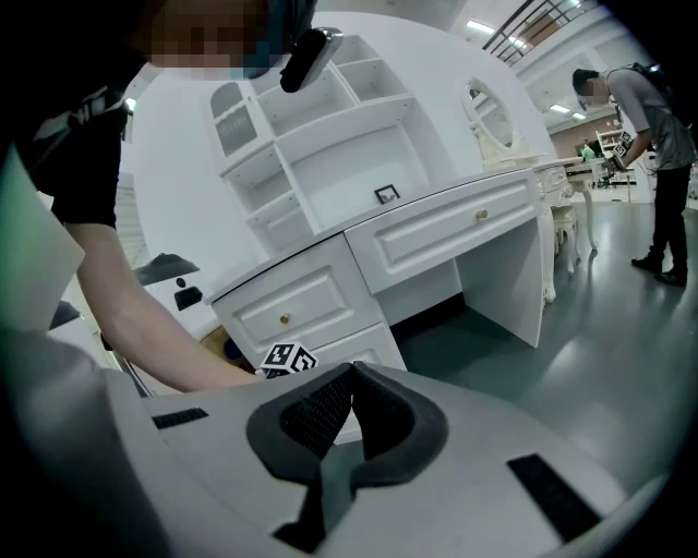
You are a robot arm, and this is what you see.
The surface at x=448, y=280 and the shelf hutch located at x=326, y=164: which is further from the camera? The surface at x=448, y=280 is the more distant one.
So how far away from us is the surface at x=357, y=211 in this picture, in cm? It's about 89.8 centimetres away.
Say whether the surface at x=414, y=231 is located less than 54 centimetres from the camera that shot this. yes
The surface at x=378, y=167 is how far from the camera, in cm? Roughly 84.1 centimetres.
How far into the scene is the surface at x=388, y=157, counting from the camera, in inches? It's about 32.6 inches away.
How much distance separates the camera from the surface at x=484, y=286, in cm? Estimated at 78.6 centimetres.
